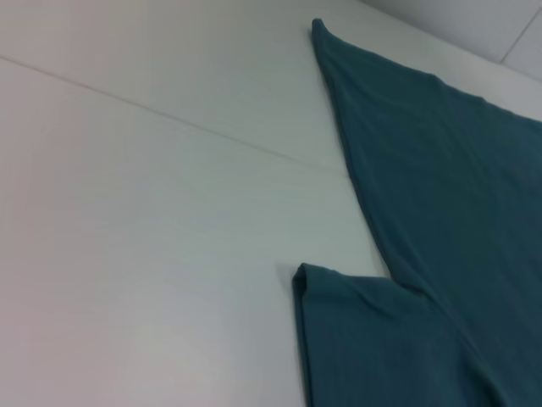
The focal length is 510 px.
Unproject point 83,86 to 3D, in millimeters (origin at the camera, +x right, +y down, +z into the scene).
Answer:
(-119, -79, 341)

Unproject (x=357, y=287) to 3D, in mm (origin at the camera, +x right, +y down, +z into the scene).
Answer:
(52, 46, 290)

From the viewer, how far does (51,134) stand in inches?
11.45

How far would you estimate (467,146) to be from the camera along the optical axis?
556 millimetres

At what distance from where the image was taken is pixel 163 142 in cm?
33.0

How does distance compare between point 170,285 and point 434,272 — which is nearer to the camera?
point 170,285

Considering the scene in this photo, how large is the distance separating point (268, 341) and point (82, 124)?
0.562 feet

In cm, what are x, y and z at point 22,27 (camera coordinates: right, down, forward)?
(-17.0, -12.6, 36.5)

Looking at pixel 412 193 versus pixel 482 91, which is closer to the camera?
pixel 412 193

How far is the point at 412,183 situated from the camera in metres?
0.432

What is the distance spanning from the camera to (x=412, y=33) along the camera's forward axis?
873 millimetres

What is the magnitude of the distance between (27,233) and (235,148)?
6.41 inches

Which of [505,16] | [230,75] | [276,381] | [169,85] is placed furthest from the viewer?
[505,16]

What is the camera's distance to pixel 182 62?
429mm

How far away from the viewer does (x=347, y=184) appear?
39.1cm

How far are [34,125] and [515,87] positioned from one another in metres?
0.827

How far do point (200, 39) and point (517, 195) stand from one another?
1.115ft

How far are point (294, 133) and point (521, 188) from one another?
265 mm

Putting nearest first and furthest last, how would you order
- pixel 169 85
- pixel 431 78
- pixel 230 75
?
pixel 169 85 < pixel 230 75 < pixel 431 78

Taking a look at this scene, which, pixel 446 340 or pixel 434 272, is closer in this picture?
pixel 446 340

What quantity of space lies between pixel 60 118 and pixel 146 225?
9.3 centimetres

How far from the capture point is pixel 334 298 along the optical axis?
280 millimetres

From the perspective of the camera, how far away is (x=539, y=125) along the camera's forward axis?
0.741 m
